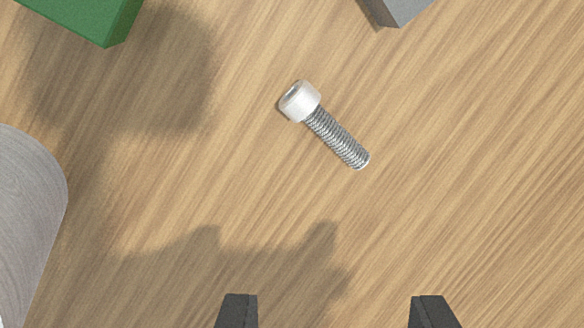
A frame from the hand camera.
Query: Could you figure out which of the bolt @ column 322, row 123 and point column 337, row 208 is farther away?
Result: point column 337, row 208
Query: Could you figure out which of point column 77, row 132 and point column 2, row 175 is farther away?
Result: point column 77, row 132
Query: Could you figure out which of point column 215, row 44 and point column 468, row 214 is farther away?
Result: point column 468, row 214
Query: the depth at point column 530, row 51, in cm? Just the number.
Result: 17.9
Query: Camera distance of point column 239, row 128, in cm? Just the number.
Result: 17.0
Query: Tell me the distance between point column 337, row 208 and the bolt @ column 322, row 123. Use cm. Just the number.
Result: 4.7
